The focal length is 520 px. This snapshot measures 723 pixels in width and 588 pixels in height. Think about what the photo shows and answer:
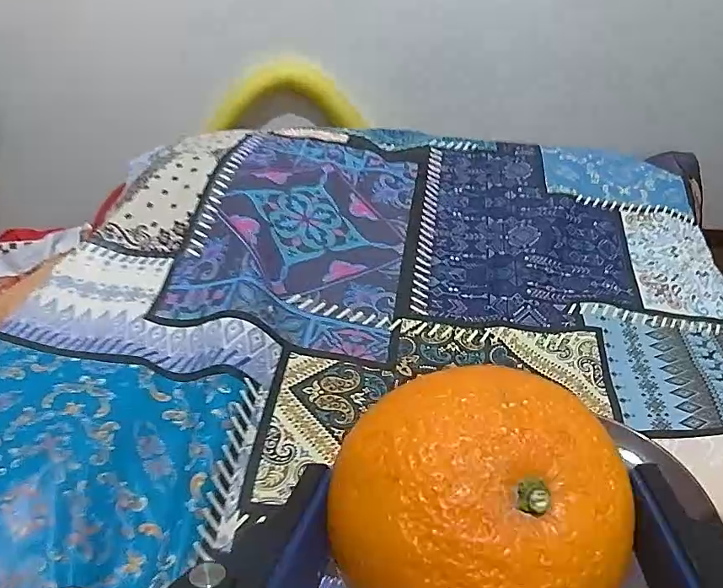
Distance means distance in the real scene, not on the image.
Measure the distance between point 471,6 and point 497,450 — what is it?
1.261m

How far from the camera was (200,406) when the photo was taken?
0.304 meters

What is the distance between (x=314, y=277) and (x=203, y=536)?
226mm

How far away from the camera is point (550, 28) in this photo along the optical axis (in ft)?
3.719

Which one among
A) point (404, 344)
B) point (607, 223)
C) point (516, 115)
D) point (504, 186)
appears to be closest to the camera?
point (404, 344)

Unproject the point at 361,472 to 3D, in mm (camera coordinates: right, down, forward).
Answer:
(-1, 33, 93)

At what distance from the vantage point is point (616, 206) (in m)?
0.500

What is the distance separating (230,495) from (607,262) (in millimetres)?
384

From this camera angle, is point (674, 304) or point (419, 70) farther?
point (419, 70)

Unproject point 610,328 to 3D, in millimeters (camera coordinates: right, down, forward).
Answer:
(202, 27, 389)

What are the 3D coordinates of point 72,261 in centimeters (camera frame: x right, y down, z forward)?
(-25.3, -3.2, 39.8)

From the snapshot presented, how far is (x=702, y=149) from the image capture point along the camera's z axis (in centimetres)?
136.6

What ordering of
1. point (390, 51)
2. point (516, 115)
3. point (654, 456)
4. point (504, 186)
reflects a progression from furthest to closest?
point (516, 115), point (390, 51), point (504, 186), point (654, 456)

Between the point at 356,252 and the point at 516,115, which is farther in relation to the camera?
the point at 516,115

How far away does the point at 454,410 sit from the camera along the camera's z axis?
0.094 metres

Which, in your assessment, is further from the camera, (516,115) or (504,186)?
(516,115)

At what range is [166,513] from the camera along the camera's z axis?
257 millimetres

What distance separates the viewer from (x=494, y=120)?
1290 millimetres

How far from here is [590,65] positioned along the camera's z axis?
3.920 ft

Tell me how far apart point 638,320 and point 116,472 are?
0.413 m

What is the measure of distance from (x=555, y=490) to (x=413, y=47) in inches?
49.22

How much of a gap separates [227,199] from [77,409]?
0.228 m

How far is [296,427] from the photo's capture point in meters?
0.314
